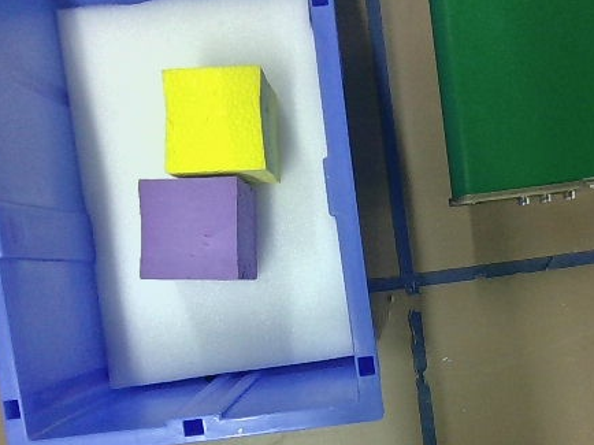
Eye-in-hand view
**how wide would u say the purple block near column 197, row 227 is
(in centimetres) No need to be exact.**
~7 centimetres

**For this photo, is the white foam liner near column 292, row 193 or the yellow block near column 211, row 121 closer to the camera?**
the yellow block

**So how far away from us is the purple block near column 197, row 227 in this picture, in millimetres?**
~372 millimetres

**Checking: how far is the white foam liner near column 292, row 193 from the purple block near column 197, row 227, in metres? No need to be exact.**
~0.09 metres

